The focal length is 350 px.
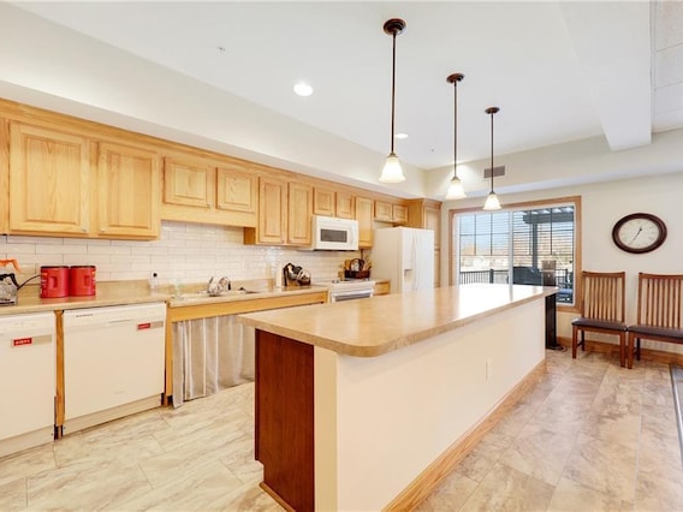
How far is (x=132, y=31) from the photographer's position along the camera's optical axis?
2.30 meters

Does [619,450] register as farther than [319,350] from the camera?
Yes

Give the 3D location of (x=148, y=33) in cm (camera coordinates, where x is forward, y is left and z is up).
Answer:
(231, 126, 145)

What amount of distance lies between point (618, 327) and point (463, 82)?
309 cm

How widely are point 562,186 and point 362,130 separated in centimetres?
288

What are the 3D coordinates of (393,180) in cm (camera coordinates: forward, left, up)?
(242, -37, 52)

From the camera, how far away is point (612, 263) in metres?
4.27

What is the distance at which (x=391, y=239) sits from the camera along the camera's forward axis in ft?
16.1

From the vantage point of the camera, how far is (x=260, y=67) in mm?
2657

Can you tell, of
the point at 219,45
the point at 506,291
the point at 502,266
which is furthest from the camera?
the point at 502,266

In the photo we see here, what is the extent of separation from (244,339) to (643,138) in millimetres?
4382

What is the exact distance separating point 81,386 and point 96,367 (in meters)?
0.14

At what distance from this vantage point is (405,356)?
65.8 inches

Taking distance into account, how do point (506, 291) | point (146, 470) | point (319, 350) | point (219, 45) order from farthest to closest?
point (506, 291), point (219, 45), point (146, 470), point (319, 350)

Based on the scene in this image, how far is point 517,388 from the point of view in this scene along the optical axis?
9.36 ft

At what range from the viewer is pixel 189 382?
9.50ft

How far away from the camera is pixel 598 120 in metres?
3.49

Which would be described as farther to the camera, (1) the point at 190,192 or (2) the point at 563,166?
(2) the point at 563,166

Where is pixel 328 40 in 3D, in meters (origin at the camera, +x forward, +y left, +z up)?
(2.31, 0.08, 1.43)

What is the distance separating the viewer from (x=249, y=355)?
3.30 m

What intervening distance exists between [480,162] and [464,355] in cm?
354

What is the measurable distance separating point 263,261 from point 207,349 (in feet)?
4.35

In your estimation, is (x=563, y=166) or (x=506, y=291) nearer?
(x=506, y=291)
